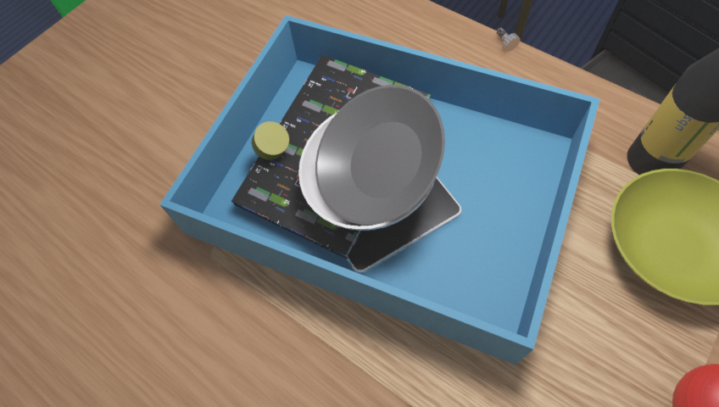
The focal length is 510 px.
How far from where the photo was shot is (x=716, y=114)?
0.496 m

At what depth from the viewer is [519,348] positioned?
0.468m

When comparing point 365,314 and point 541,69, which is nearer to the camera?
point 365,314

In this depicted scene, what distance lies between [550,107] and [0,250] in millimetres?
683

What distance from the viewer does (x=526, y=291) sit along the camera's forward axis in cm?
55.3

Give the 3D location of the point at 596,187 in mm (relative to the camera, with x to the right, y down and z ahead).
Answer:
(282, -19, 609)

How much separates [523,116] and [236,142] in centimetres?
36.1

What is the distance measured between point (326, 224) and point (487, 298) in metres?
0.193

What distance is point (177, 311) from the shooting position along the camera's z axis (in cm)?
57.0

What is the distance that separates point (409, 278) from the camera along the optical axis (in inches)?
22.32

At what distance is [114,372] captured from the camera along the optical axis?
54.3cm

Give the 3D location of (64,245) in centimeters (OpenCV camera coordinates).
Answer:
(-35.5, 5.1, 61.7)

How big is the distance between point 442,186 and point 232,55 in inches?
14.55

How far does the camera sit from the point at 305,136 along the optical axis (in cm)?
62.0

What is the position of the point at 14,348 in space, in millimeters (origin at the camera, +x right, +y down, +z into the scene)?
(-377, 159, 561)

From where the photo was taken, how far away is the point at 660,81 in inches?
66.98

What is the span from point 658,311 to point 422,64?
0.382m

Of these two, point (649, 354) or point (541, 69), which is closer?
point (649, 354)

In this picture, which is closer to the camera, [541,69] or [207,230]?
[207,230]

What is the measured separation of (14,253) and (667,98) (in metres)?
0.760

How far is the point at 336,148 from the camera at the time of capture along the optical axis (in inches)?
22.78
